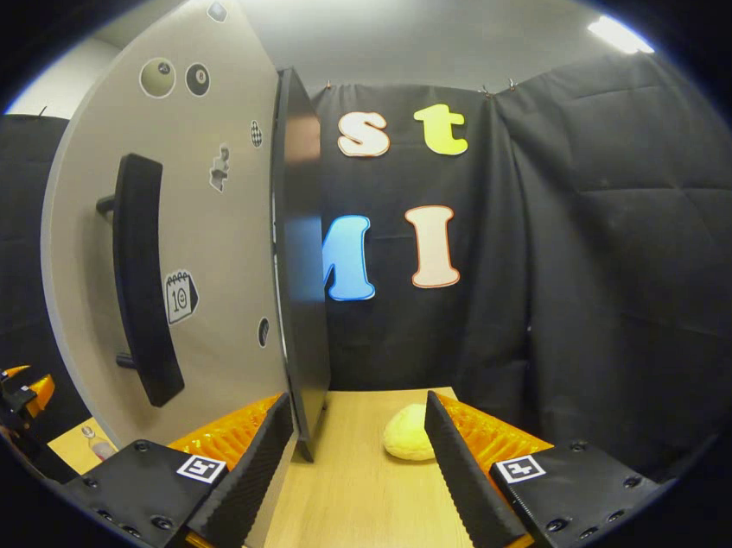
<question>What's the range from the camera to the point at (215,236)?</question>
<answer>8.8 inches from the camera.</answer>
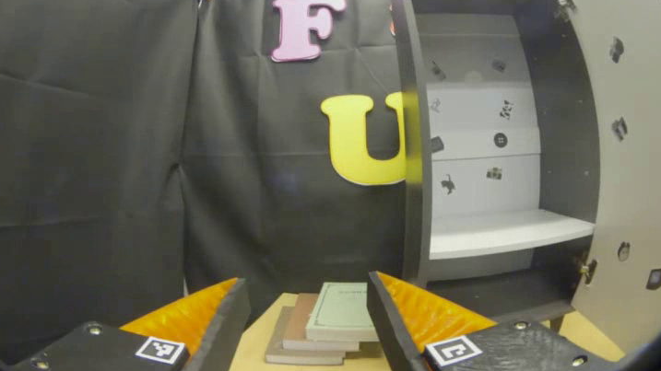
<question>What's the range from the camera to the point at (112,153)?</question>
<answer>28.5 inches from the camera.</answer>
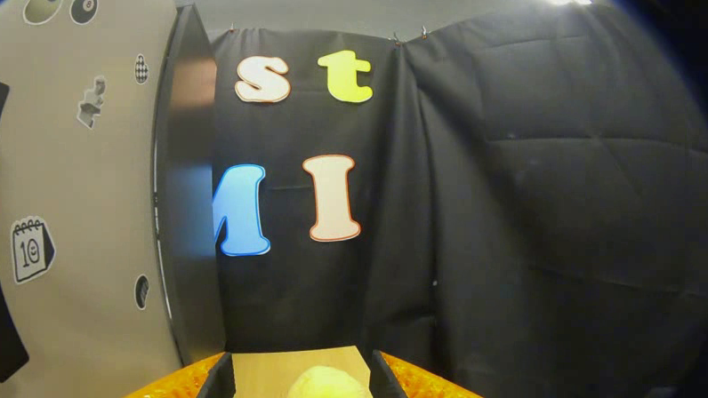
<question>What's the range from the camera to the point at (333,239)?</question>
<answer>32.4 inches from the camera.</answer>
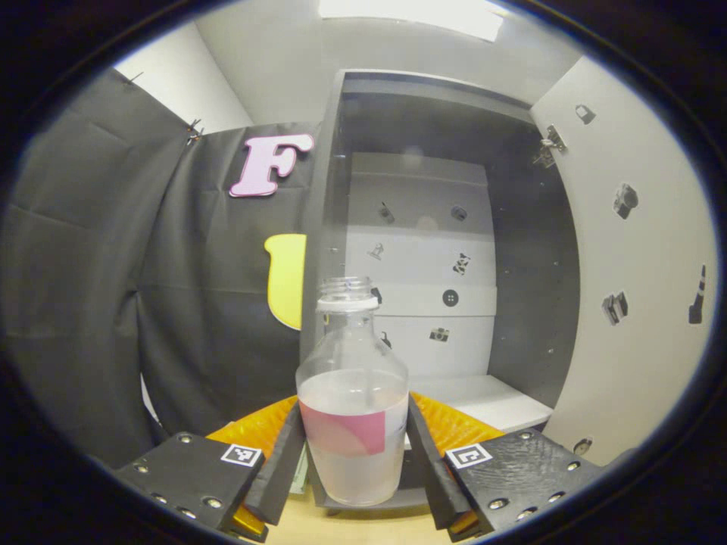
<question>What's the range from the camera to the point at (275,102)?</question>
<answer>76.8 inches from the camera.</answer>
